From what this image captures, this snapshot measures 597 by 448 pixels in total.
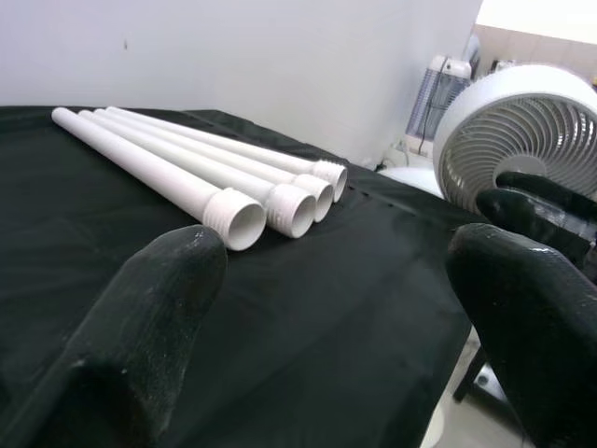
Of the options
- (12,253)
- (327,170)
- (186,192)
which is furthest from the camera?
(327,170)

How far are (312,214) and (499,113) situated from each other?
0.372m

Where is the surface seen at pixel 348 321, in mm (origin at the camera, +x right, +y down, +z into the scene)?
(37, 79, 311)

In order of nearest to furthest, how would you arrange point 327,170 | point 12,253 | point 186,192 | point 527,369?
point 527,369
point 12,253
point 186,192
point 327,170

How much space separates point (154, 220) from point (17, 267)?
12.0 cm

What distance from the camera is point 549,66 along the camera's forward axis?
1.998 feet

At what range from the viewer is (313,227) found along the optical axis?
0.449m

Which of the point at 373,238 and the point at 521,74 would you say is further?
the point at 521,74

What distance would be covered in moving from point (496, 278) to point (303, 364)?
20.4 centimetres

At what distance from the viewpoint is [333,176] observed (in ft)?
1.632

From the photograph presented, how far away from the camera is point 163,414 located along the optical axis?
68 millimetres

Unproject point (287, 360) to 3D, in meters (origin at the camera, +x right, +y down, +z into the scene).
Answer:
(-0.011, 0.093, 0.260)

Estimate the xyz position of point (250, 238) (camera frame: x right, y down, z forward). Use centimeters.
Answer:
(-5.3, 1.4, 38.0)

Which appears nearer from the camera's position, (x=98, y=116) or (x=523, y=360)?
(x=523, y=360)

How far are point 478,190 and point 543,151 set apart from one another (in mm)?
113

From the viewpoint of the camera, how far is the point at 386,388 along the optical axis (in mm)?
256

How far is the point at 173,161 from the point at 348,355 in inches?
12.53

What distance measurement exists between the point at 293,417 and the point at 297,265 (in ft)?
0.542

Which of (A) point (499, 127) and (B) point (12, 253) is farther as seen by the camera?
(A) point (499, 127)

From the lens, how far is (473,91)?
0.639m

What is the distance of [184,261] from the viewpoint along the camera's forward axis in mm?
75

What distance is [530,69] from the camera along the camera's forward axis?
60.6 cm

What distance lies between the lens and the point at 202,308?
0.086 meters
